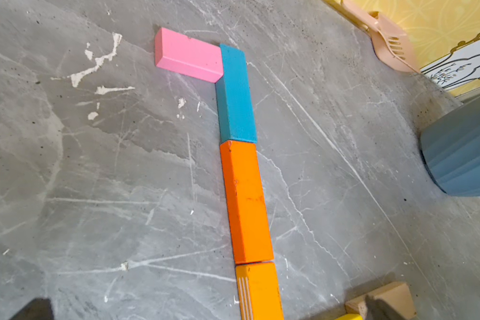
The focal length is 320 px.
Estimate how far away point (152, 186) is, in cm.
22.5
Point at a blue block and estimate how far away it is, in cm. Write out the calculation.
Pixel: (233, 90)
Edges: (230, 46), (239, 140)
Span in the image = √((239 − 230)² + (140 − 46)²) = 94 px
True span ≈ 8.8 cm
Depth = focal length × true span ÷ span in the image = 320 × 8.8 ÷ 94 = 30.0 cm
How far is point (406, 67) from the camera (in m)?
0.54
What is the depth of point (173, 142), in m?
0.25
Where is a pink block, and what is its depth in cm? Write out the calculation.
Pixel: (188, 56)
Edges: (155, 45), (223, 68)
Span in the image = √((223 − 155)² + (68 − 45)²) = 72 px
True span ≈ 6.3 cm
Depth = focal length × true span ÷ span in the image = 320 × 6.3 ÷ 72 = 28.0 cm
